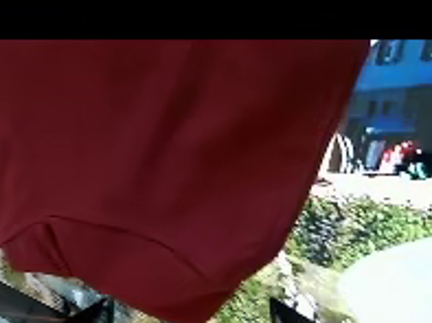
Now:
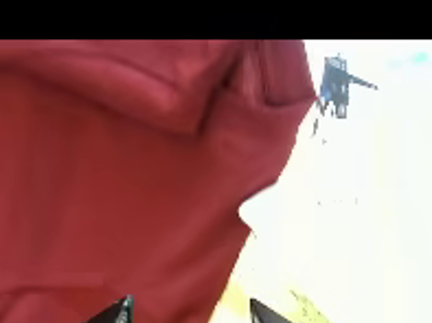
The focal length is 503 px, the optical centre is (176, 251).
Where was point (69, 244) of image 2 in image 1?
[138, 274]
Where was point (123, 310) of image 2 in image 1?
on the gripper
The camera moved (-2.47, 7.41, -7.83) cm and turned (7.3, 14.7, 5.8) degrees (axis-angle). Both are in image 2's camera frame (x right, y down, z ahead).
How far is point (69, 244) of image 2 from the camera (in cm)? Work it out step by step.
In image 1: (138, 274)
Lens distortion: small
With the camera's turn undone = (138, 274) rotated by (-7.3, -14.7, -5.8) degrees = (7, 353)
Disparity in y = 353 - 244 = 109 px
Pixels from centre = 353 - 251 = 102 px
Depth = (focal length × move down - pixels from centre × move ahead) / disparity = (503 × 7.41 - 102 × (-7.83)) / 109 = (3727.23 - (-798.66)) / 109 = 4525.89 / 109 = 41.5 cm
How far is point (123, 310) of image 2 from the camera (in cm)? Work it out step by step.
In image 1: it moves with the camera, so can't triangulate
Depth ≈ 15.3 cm
